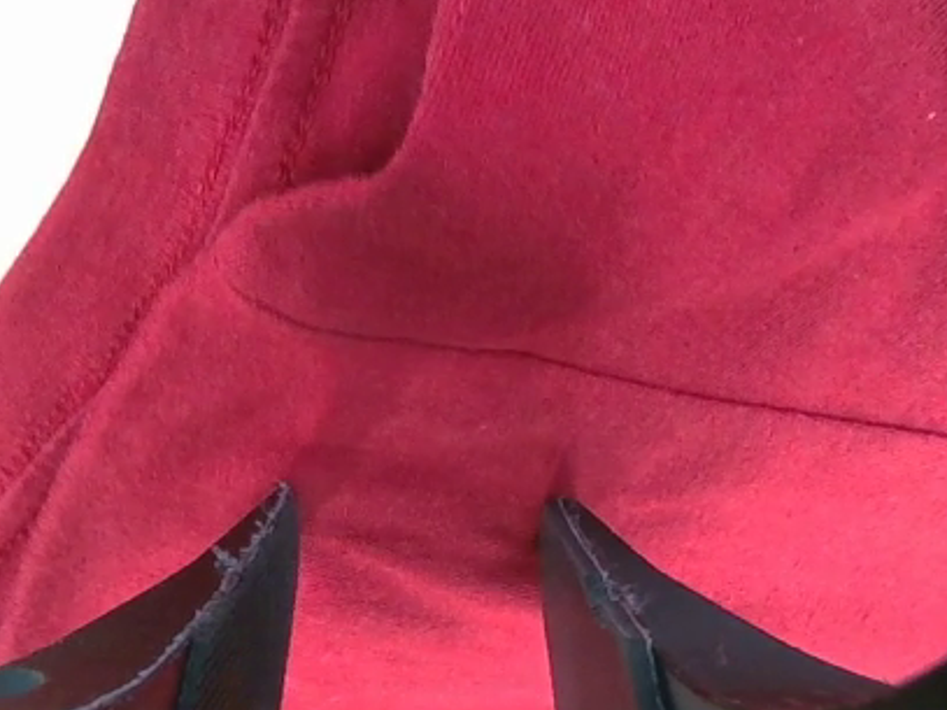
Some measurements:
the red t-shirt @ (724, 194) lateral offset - Right by 4.2 centimetres.
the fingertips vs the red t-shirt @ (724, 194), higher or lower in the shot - Lower.
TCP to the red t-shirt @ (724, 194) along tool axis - 2.1 centimetres.
